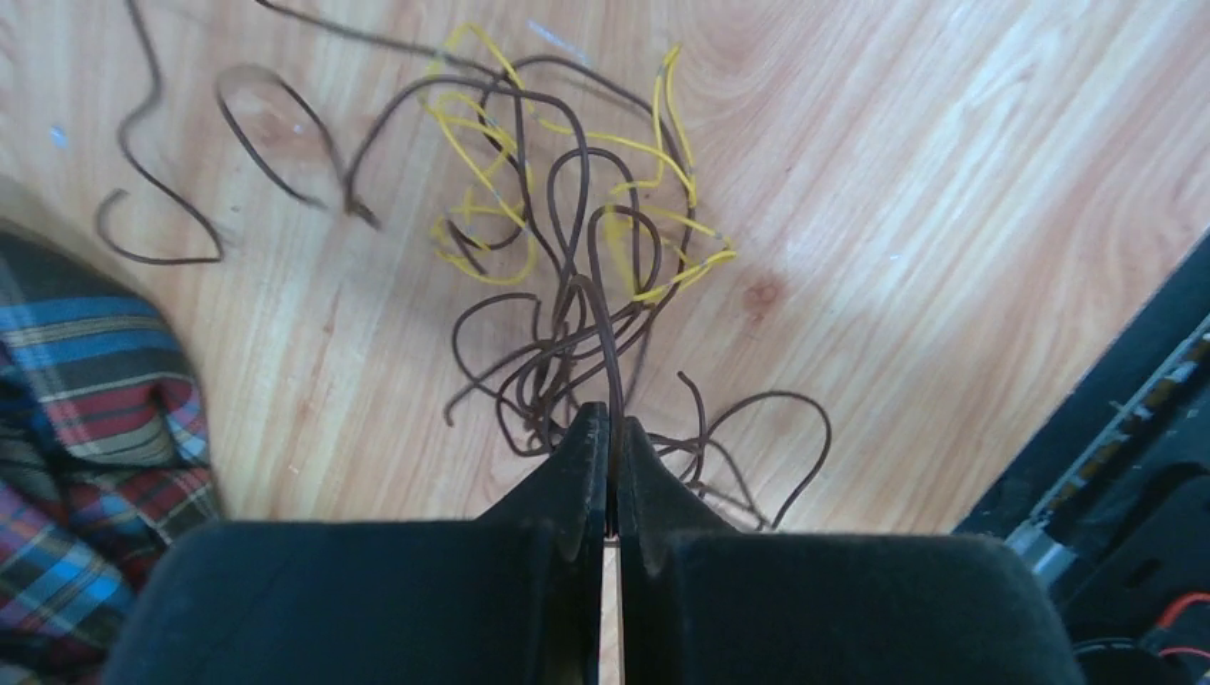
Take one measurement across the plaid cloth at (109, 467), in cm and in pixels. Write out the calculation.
Physical size ≈ 12.9 cm
Opposite edges: (109, 280), (109, 645)
Size in pixels = 645 − 280 = 365 px
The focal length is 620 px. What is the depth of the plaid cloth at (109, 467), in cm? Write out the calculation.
Depth = focal length × physical size ÷ size in pixels = 620 × 12.9 ÷ 365 = 21.9 cm
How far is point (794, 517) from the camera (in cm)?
24.3
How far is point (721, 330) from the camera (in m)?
0.218
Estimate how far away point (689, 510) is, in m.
0.087
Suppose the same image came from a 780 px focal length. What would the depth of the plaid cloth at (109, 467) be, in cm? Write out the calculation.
Depth = focal length × physical size ÷ size in pixels = 780 × 12.9 ÷ 365 = 27.6 cm
